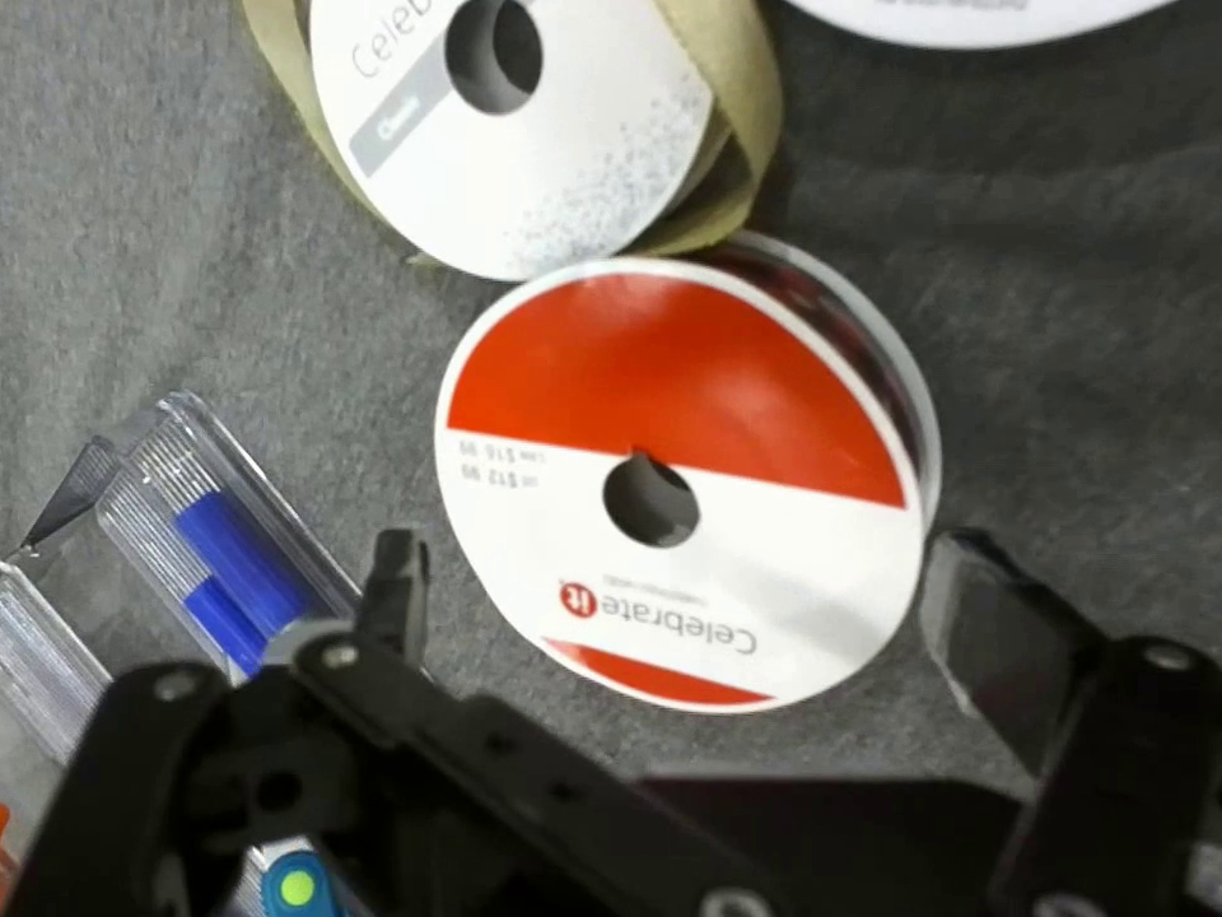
Does a 2 inches opening suffice to grasp the red-and-white spool at <716, 479> across its width?
a. Yes
b. No
b.
Measure how far the tan-ribbon spool at <558, 154> and the red-and-white spool at <716, 479> are from each other.
a. 5.5 inches
b. 8.1 inches
c. 3.8 inches
d. 2.6 inches
d.
